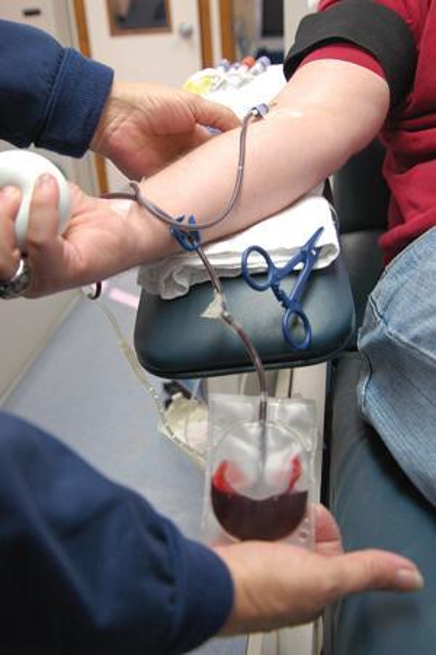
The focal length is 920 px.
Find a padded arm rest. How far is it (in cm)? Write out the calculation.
Pixel: (260, 320)
Opposite edges: (135, 343), (353, 311)
Span in the image = √((353 − 135)² + (343 − 311)²) = 220 px
Real span ≈ 20.0 cm
Distance from the camera = focal length × real span ÷ span in the image = 920 × 20.0 ÷ 220 = 83.6 cm
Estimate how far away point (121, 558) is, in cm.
63.2
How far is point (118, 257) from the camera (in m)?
0.860
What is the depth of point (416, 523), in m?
0.879
